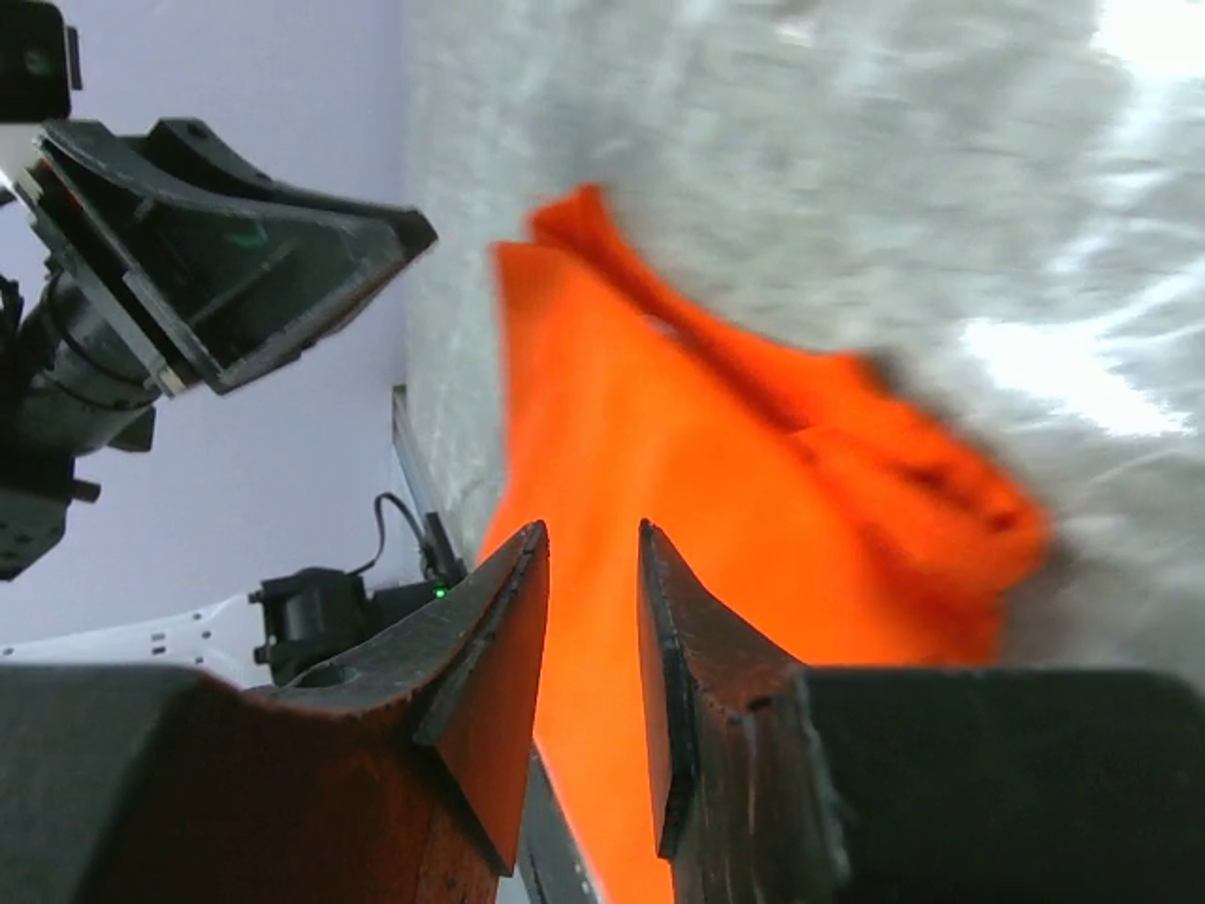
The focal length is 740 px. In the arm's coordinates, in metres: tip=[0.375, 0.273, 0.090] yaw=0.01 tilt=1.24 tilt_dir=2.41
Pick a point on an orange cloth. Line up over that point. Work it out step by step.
Orange cloth: pixel (868, 541)
Going straight down, the gripper lands at: (811, 510)
Error right in the image ≈ 0.016 m
Error up in the image ≈ -0.003 m
Image right, in the arm's axes = (cos(yaw), sin(yaw)) = (cos(0.01), sin(0.01)) = (1.000, 0.010)
Image up, in the arm's axes = (-sin(yaw), cos(yaw)) = (-0.010, 1.000)
Move = error right * image right + error up * image up = 0.016 * (1.000, 0.010) + (-0.003) * (-0.010, 1.000) = (0.016, -0.003) m
New position = tip + move = (0.375, 0.273) + (0.016, -0.003) = (0.391, 0.270) m
Distance to move = sqrt(0.016^2 + (-0.003)^2) = 0.016 m
Lined up already (within 0.02 m)? 0.016 < 0.02, so yes
